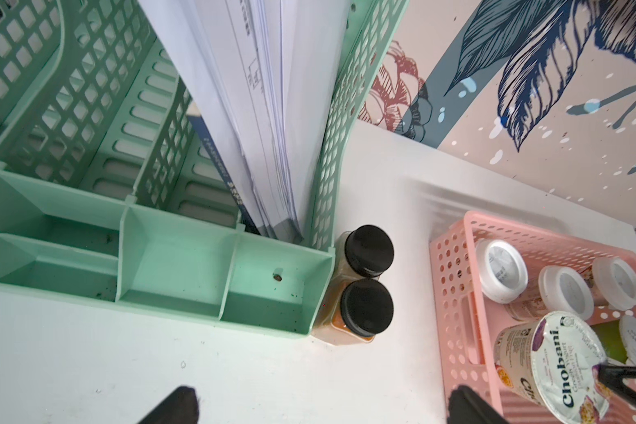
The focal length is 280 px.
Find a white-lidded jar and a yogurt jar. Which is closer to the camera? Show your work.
White-lidded jar: at (499, 258), depth: about 33.1 cm
Yogurt jar: at (548, 354), depth: about 24.9 cm
Comparison: 24.9 < 33.1
Closer to the camera: yogurt jar
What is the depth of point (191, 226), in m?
0.219
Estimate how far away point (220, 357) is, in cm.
26.6
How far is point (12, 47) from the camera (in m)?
0.259
